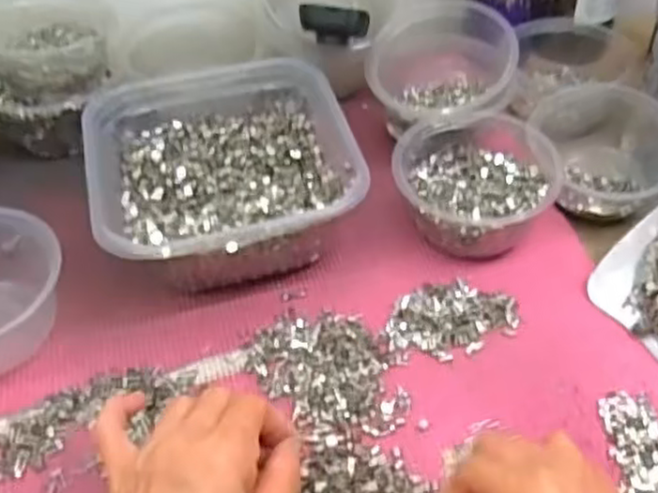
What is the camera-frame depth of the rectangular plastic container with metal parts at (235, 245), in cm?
53.1
